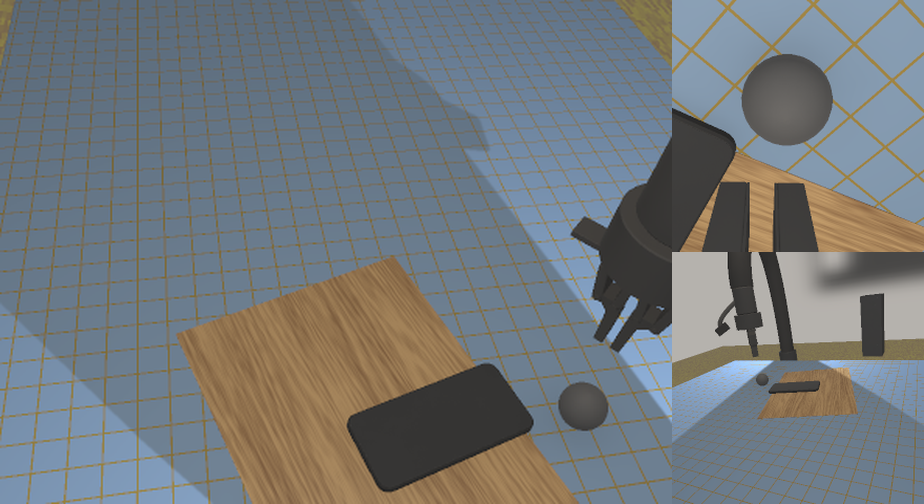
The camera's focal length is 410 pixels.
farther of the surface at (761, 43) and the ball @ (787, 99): surface at (761, 43)
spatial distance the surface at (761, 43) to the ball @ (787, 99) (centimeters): 4.4
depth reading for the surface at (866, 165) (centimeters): 24.3
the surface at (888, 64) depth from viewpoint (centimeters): 21.2
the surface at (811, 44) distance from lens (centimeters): 20.5
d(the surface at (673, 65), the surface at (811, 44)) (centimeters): 7.0
